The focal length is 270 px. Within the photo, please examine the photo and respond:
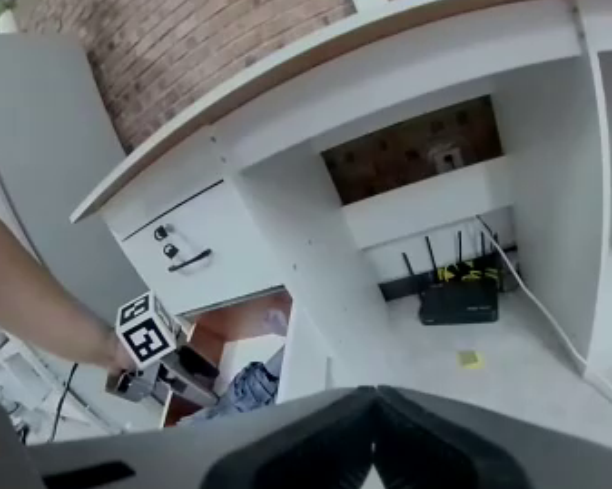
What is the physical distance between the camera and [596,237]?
27.9 cm

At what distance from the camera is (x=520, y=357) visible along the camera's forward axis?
548 millimetres

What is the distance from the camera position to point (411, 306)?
938mm

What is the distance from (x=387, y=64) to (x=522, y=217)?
0.619 meters

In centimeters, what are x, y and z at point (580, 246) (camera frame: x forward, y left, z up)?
(33.4, -48.1, 0.1)

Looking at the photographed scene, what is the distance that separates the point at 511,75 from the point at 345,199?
634mm

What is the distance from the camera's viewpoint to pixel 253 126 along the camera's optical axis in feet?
1.218

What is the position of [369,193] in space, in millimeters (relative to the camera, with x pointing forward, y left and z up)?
(916, -214, 177)

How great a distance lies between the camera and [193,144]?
1.301 feet

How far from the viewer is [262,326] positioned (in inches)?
24.75

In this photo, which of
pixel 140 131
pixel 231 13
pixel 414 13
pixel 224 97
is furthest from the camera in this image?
pixel 140 131

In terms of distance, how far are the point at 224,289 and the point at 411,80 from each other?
458mm

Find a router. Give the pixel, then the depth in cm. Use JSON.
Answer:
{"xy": [460, 300], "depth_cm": 77.9}

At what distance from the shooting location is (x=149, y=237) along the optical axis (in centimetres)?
50.7

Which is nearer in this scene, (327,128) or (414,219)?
(327,128)

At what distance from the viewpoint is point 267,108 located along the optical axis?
0.354 metres

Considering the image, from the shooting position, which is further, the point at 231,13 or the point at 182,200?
the point at 231,13

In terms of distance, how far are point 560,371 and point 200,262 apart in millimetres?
850
